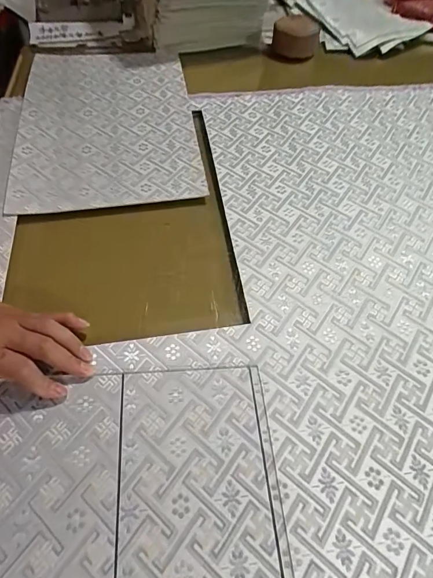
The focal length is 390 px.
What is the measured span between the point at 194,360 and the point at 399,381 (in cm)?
20.6

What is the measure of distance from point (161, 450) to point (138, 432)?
0.027 meters

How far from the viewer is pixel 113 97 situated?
2.117 ft

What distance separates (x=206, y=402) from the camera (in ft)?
1.220

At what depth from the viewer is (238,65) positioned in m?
0.765

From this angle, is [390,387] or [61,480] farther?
[390,387]

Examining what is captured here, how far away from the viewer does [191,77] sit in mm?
800

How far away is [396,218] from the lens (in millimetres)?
520

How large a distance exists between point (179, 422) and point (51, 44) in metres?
0.833

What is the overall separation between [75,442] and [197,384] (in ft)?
0.393

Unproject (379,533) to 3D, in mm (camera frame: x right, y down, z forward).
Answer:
(131, 197, 312)

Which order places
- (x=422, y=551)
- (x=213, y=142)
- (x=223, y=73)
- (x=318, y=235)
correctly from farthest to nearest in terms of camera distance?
(x=223, y=73)
(x=213, y=142)
(x=318, y=235)
(x=422, y=551)

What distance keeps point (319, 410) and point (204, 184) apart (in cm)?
33.6

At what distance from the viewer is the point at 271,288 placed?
44.8 cm

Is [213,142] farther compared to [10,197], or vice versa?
[213,142]

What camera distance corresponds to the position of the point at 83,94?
0.645 meters

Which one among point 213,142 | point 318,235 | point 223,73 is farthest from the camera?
point 223,73

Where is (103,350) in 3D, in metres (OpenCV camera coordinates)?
(-0.116, 0.063, 0.399)

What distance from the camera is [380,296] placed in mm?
447

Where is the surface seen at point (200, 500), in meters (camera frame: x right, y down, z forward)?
(-0.013, 0.175, 0.322)

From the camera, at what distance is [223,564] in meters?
0.296

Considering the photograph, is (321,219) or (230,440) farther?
(321,219)

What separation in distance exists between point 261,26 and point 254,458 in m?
0.832
